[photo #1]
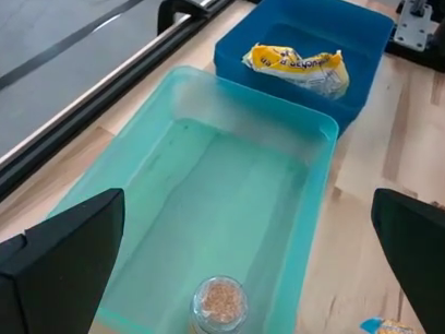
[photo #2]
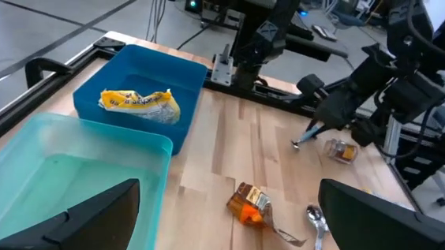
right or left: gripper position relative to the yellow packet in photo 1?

left

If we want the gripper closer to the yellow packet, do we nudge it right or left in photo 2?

left

